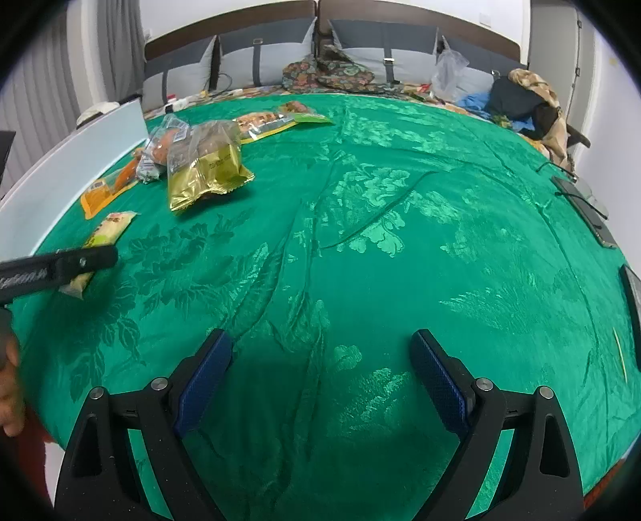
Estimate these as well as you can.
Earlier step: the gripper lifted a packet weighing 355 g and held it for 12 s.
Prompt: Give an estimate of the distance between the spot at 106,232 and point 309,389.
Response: around 8.4 inches

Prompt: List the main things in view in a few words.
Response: Gripper jaws, green cloth, plastic packets, grey cushions, bunched fabric, black cables, part of a hand

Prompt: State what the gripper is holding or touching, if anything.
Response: The gripper's jaws are open and holding nothing.

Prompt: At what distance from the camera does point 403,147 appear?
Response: around 10.5 inches

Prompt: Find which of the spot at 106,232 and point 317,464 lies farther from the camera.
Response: the spot at 106,232

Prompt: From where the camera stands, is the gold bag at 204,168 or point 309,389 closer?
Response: point 309,389

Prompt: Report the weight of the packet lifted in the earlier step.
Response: The packet weighed 355 g.

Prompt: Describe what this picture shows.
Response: Two open black gripper jaws face a bed or similar surface covered in shiny green floral cloth, with snack-like packets on the left and grey cushions at the back.

